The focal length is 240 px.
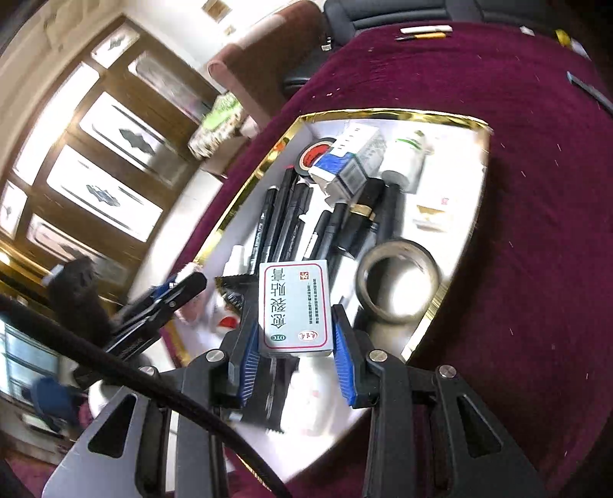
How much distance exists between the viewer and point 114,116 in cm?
178.7

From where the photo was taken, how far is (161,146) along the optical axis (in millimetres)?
2361

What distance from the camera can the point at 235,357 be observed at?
0.253 ft

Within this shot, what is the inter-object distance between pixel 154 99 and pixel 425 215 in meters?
3.169

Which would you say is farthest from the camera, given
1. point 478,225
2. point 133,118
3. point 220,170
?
point 133,118

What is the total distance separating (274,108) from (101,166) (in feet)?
7.422

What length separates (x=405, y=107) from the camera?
21.9 cm

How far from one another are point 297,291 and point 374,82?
34.4cm

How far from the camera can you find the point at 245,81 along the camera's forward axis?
0.980m

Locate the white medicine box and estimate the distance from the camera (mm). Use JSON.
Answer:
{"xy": [295, 307], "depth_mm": 105}

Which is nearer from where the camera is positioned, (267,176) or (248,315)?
(248,315)

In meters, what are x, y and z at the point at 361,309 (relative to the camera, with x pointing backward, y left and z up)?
(-0.151, -0.044, -0.038)

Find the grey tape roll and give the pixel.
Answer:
(399, 284)

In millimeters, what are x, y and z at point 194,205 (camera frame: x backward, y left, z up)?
(-2288, 1051, 495)

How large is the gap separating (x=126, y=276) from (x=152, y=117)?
6.698ft

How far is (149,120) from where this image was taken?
2.120m

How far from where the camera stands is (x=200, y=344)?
23.4 centimetres

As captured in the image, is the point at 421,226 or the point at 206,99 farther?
the point at 206,99

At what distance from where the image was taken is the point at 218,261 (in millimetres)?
252
